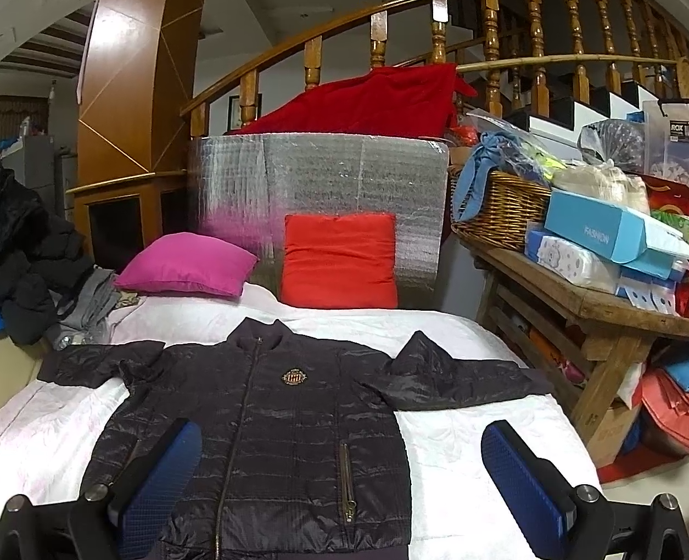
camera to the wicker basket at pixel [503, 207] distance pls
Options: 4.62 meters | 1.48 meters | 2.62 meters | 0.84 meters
0.84 meters
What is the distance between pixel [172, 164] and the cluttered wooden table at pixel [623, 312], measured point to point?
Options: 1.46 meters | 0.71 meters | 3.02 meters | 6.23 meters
1.46 meters
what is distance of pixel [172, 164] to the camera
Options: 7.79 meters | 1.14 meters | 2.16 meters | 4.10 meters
1.14 meters
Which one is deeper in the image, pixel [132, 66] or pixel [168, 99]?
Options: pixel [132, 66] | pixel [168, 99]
pixel [168, 99]
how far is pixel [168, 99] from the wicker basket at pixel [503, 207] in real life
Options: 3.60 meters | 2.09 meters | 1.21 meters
1.21 meters
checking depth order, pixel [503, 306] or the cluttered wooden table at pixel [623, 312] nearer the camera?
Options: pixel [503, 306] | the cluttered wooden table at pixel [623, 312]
the cluttered wooden table at pixel [623, 312]
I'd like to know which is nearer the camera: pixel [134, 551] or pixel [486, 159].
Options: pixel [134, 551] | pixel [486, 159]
pixel [134, 551]
